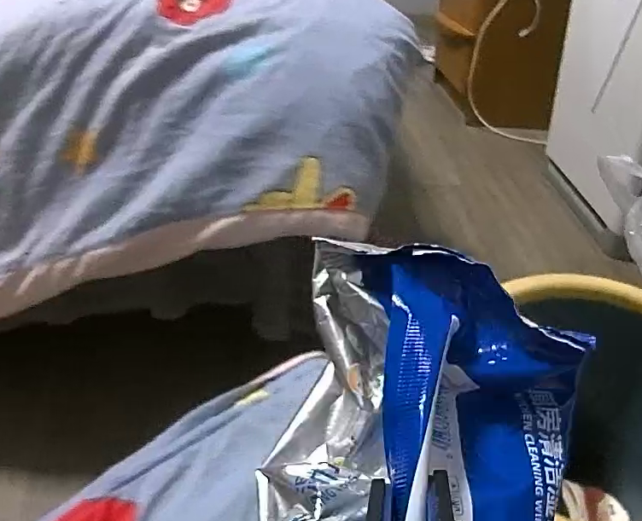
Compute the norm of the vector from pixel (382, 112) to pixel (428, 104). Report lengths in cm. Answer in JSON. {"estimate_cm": 127}
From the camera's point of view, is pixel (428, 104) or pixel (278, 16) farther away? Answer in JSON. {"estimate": "pixel (428, 104)"}
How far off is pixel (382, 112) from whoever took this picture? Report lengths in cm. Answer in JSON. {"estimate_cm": 39}
